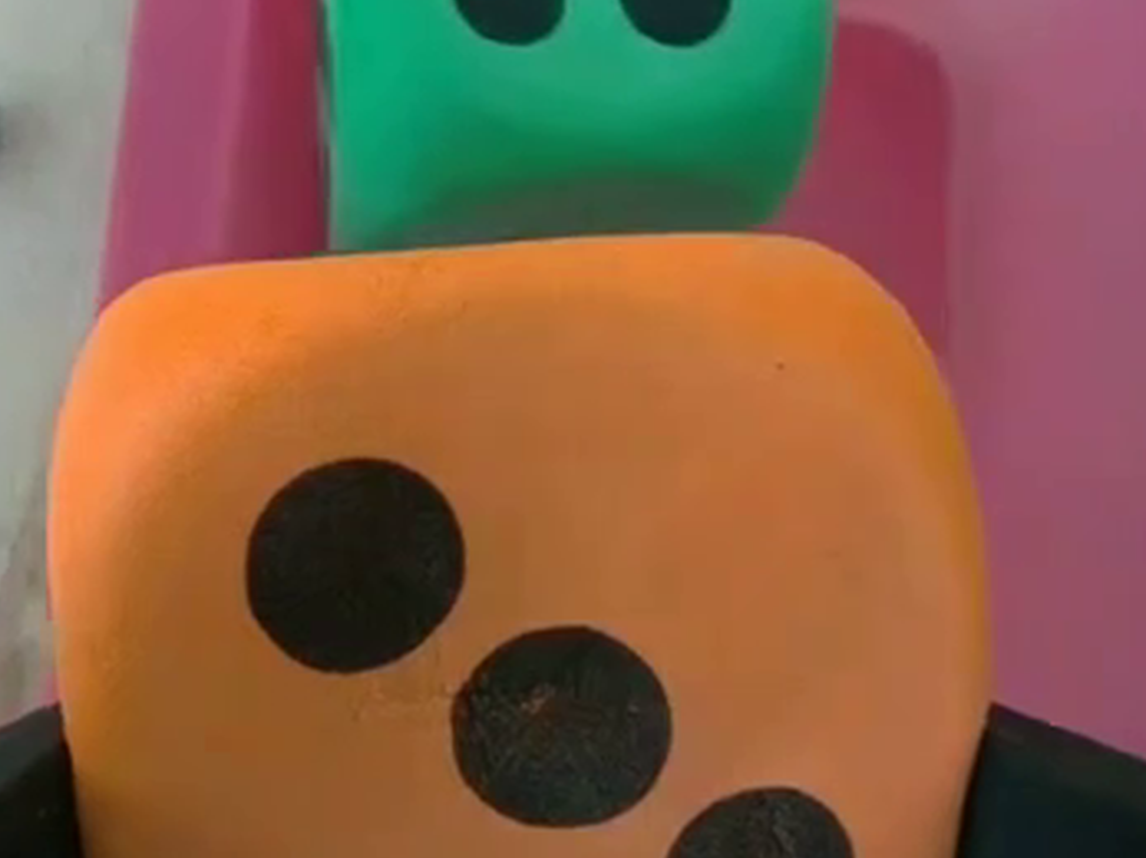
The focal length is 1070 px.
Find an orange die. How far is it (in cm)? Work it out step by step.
Pixel: (516, 529)
Opposite edges: (69, 721), (984, 652)
Apparent span = √((984 - 69)² + (721 - 652)²) = 918 px
True span ≈ 7.5 cm
Distance from the camera = focal length · true span / apparent span = 1070 · 7.5 / 918 = 8.7 cm
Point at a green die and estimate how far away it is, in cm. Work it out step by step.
Pixel: (573, 87)
Opposite edges: (325, 92), (820, 92)
Apparent span = 820 - 325 = 495 px
True span ≈ 7.6 cm
Distance from the camera = focal length · true span / apparent span = 1070 · 7.6 / 495 = 16.4 cm
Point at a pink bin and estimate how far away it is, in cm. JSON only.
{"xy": [1015, 179], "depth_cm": 24.4}
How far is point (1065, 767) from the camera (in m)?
0.084
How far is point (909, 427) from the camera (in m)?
0.084
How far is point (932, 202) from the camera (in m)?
0.247
